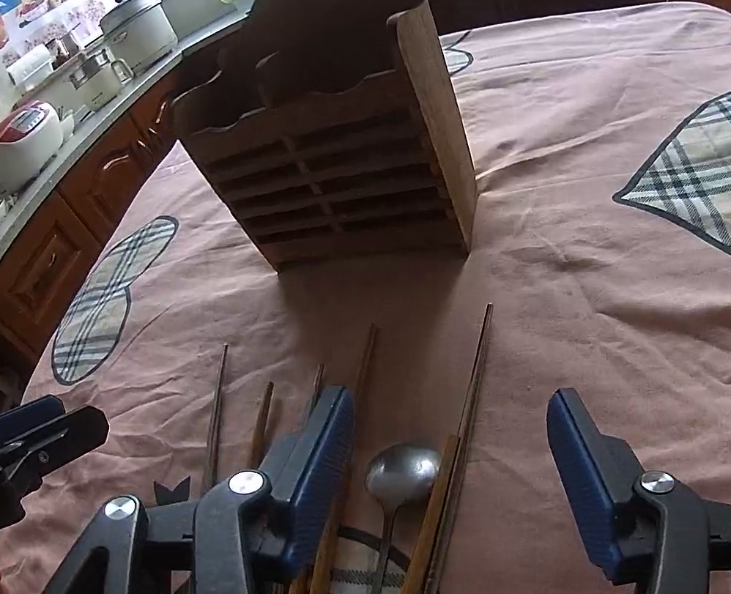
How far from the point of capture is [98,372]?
32.9cm

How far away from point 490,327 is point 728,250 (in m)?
0.134

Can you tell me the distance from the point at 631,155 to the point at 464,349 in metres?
0.176

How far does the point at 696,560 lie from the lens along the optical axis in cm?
4.7

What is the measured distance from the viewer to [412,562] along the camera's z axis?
156 mm

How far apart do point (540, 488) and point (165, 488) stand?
0.205m

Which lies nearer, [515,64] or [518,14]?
[515,64]

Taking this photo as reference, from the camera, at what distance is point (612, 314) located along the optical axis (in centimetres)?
18.8

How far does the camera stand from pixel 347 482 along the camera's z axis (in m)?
0.192

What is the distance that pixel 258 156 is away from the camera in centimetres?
23.7

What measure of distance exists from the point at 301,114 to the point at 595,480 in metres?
0.198

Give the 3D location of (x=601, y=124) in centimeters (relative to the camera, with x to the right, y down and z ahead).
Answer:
(16.8, -12.7, 27.8)

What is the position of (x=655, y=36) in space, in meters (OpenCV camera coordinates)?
(0.287, -0.272, 0.337)

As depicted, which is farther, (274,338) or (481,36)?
(481,36)

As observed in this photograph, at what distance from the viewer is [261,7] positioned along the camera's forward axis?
224 millimetres

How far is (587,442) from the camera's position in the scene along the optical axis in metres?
0.086

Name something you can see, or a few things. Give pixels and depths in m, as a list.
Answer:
- spoon (403, 469): 0.183 m

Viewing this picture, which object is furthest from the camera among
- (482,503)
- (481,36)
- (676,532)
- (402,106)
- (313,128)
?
(481,36)
